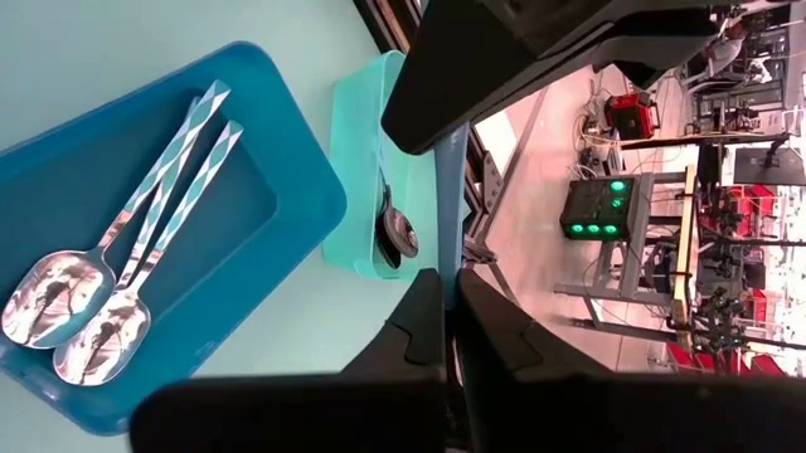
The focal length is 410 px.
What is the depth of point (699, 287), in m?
3.377
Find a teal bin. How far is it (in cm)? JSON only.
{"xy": [362, 92], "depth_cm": 34.3}
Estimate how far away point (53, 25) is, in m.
0.218
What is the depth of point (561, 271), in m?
3.599
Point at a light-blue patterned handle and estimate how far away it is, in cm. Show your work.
Pixel: (217, 93)
Endpoints: (102, 247), (224, 83)
Size in the image = √((224 - 102)² + (247 - 83)²) = 204 px
Physical size ≈ 12.3 cm
Depth = focal length · physical size / size in the image = 410 · 12.3 / 204 = 24.7 cm
